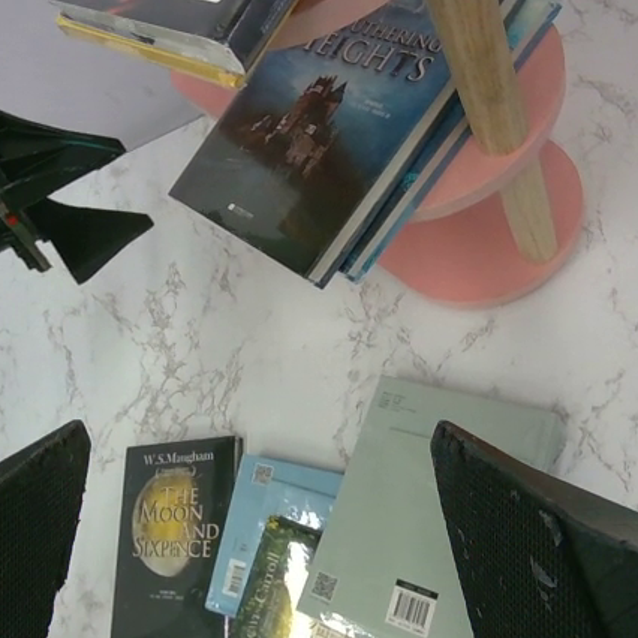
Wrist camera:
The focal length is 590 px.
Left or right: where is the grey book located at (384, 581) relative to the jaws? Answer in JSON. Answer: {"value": "right"}
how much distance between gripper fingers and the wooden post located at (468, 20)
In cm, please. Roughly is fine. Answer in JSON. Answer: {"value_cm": 23}
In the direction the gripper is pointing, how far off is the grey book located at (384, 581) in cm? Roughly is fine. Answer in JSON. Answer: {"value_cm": 8}
